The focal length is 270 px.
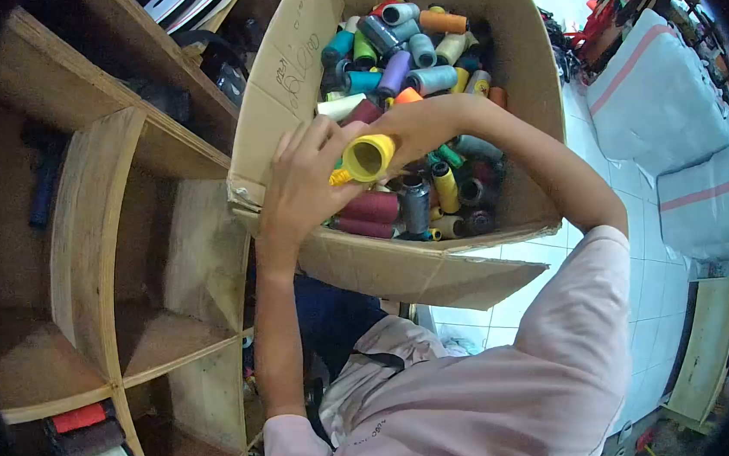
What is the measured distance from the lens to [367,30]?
46.9cm

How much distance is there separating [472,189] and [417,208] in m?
0.112

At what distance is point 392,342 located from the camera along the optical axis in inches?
18.61

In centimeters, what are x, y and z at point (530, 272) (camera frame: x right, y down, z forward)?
(21.0, 5.7, 28.5)

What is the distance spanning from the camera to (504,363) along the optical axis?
20.3 centimetres

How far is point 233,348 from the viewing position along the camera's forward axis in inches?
18.79

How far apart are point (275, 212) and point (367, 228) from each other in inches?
9.01

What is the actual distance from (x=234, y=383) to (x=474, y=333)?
91.5cm

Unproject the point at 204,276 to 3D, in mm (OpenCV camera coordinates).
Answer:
(-342, 106, 489)

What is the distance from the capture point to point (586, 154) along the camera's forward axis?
0.995 meters

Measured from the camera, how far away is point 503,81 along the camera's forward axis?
48.4 cm

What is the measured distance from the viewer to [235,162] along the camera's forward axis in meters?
0.319

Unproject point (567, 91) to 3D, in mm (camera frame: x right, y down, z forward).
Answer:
(1259, -833, 1110)

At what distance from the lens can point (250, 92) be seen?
0.320 metres

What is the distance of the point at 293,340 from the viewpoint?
0.293 meters
